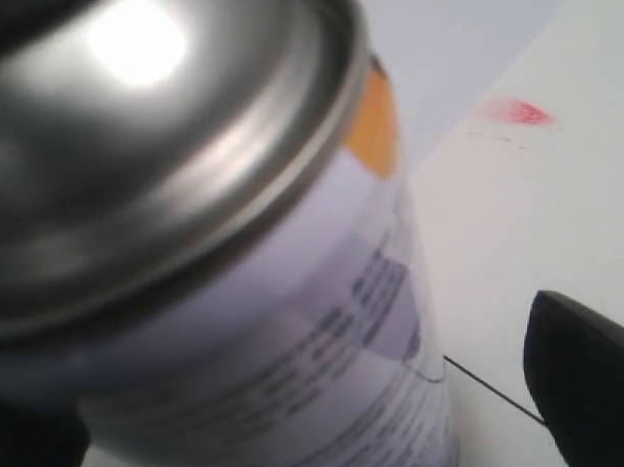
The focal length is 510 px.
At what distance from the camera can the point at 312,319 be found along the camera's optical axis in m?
0.050

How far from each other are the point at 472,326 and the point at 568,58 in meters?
0.145

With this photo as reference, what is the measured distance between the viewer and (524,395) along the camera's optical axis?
153 mm

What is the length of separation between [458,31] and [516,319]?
16.8 cm

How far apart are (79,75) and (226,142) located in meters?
0.012

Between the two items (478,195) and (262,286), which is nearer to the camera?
(262,286)

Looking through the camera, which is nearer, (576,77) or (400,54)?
(576,77)

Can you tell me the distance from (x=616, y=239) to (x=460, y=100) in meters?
0.094

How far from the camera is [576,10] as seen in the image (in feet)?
0.827

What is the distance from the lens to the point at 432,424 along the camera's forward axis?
3.92 inches

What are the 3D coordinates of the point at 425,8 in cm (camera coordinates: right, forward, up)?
(6.5, 28.7, 12.9)

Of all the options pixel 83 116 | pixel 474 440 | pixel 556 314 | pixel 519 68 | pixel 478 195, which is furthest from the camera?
pixel 519 68

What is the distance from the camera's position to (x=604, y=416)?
0.084m

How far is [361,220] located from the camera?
0.049 m

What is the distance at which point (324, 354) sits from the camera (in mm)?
55

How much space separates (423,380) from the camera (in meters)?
0.085

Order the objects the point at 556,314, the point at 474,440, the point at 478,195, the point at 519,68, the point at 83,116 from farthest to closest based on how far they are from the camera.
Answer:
the point at 519,68, the point at 478,195, the point at 474,440, the point at 556,314, the point at 83,116

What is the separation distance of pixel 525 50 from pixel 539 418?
17.5 centimetres

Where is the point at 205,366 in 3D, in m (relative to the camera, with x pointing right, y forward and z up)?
(-0.009, 0.046, -0.012)

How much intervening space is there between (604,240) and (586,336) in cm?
10.5

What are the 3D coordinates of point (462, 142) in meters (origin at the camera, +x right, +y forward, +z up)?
(0.066, 0.219, 0.040)

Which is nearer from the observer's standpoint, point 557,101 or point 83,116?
point 83,116

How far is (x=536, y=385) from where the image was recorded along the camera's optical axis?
102mm
